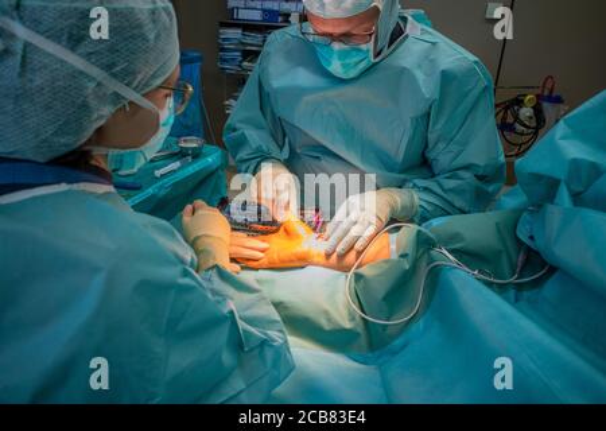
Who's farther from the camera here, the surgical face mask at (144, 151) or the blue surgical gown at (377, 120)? The blue surgical gown
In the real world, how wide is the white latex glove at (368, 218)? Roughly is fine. 89 mm
